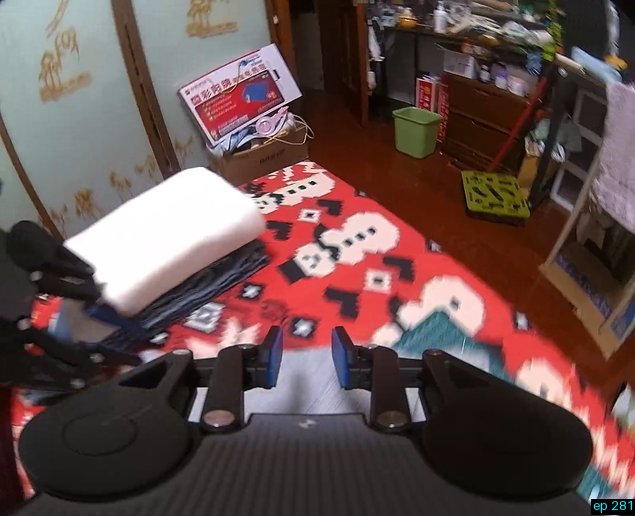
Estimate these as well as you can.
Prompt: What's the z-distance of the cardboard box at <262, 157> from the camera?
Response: Approximately 4.4ft.

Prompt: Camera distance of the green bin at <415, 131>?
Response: Approximately 4.5ft.

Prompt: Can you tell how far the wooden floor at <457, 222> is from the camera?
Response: Approximately 3.6ft.

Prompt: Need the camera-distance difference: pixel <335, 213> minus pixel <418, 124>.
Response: Approximately -3.1ft.

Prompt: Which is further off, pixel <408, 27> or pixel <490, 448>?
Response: Pixel <408, 27>.

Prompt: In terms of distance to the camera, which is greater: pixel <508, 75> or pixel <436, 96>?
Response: Pixel <436, 96>.

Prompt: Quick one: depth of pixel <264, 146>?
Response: Approximately 4.3ft.

